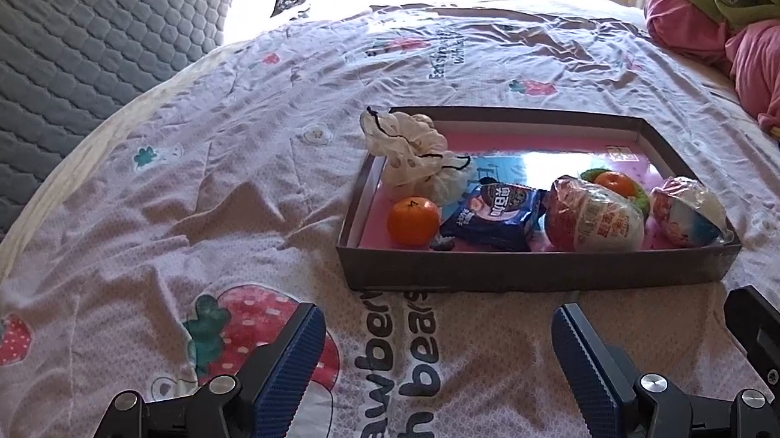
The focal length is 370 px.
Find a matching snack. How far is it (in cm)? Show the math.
Pixel: (496, 214)
Edge pixels: (457, 206), (534, 223)
Size in the image = √((534 − 457)² + (223 − 206)²) = 79 px
Real size ≈ 5.7 cm
Distance from the camera = focal length × real size / size in the image = 370 × 5.7 / 79 = 26.7 cm
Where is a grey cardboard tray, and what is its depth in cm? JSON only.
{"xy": [369, 269], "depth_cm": 23.4}
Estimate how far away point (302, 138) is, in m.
0.373
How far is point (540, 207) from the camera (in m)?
0.268
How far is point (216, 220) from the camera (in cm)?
28.9
